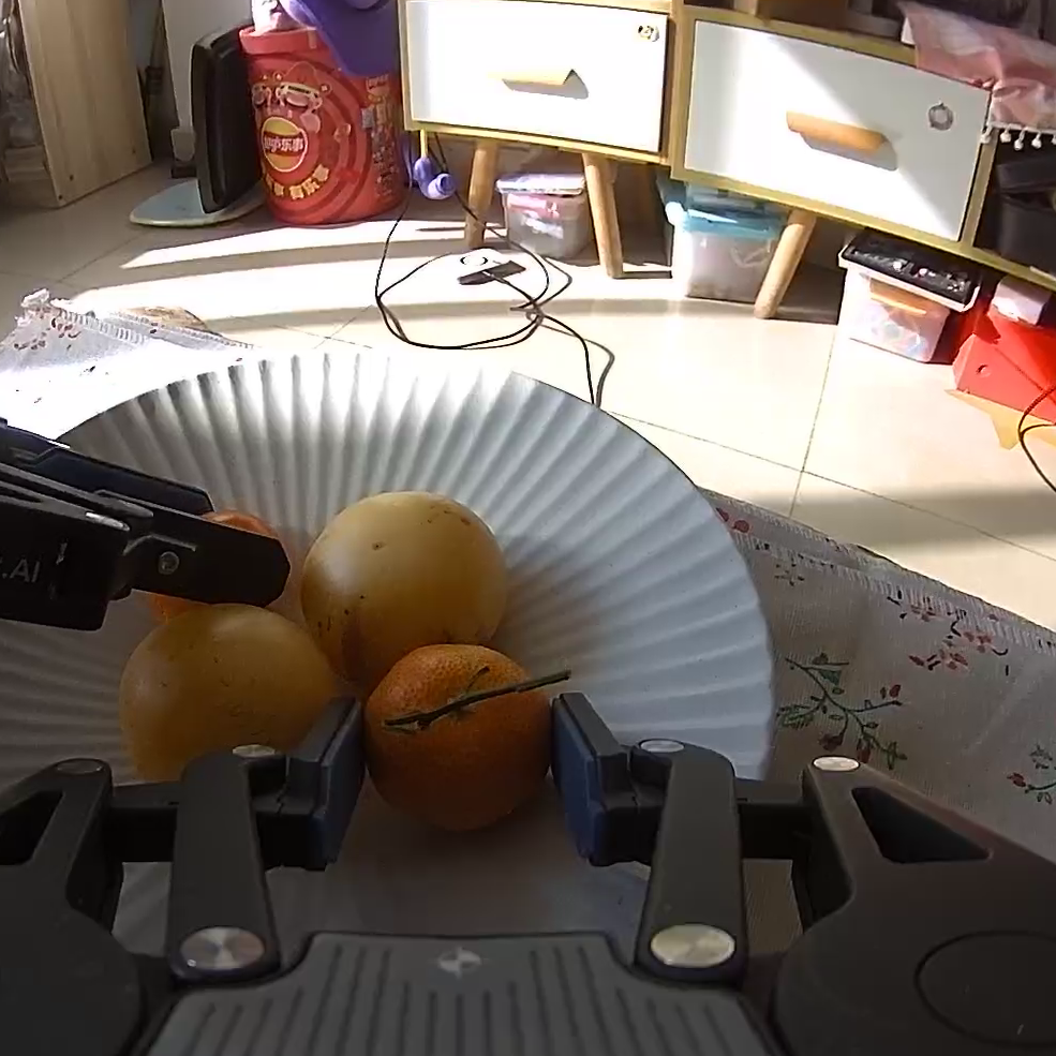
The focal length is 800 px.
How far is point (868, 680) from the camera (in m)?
0.19
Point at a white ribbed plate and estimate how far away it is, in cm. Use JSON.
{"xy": [631, 588], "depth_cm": 18.4}
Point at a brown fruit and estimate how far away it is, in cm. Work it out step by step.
Location: (471, 767)
Edge pixels: (458, 645), (458, 830)
Size in pixels = 830 - 645 = 185 px
Actual size ≈ 3.3 cm
Depth = focal length * actual size / size in pixels = 800 * 3.3 / 185 = 14.3 cm
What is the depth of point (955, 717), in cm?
17.8
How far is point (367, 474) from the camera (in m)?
0.23
